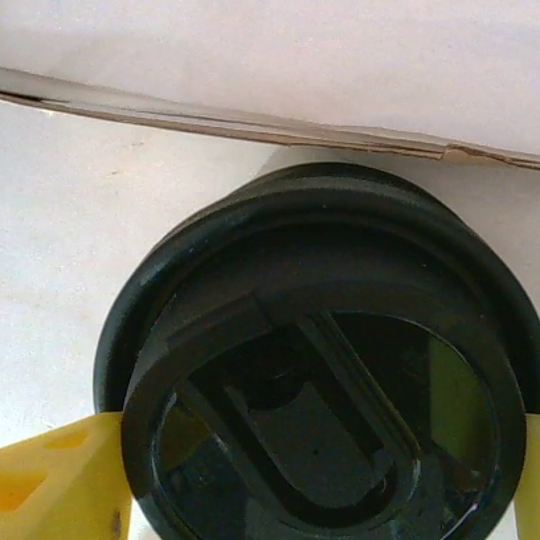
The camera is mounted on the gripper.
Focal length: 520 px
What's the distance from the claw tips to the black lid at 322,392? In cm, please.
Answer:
1.1
